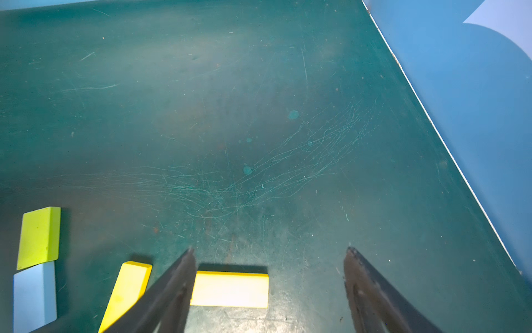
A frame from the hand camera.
How much approach distance remains between the fingertips and the lime-green block at (47, 237)? Tell me briefly.
About 9.9 cm.

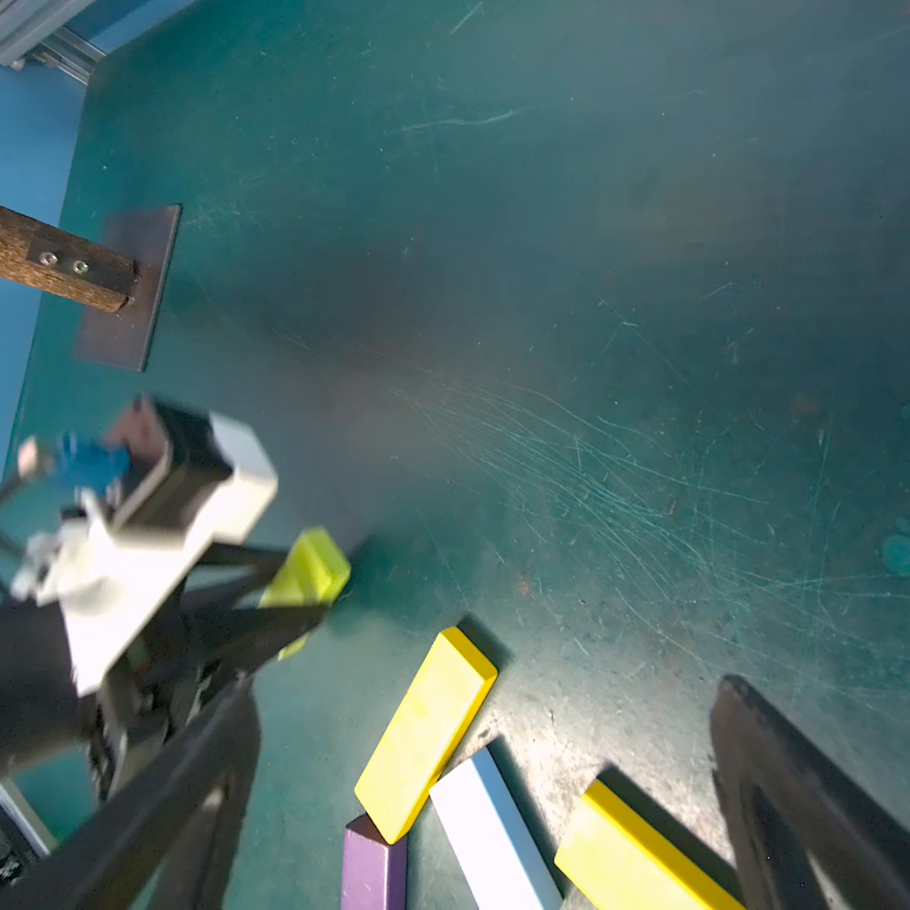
How much approach distance remains between the fingertips and the light-blue block at (496, 851)? Tell me briefly.
About 5.7 cm.

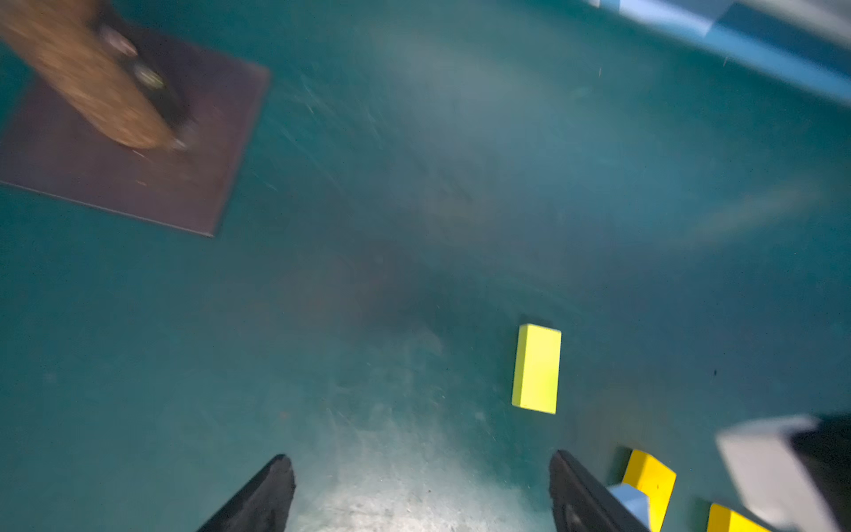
How much approach distance remains between the fingertips and the outer orange-yellow block at (539, 342)? Tell me briefly.
About 12.2 cm.

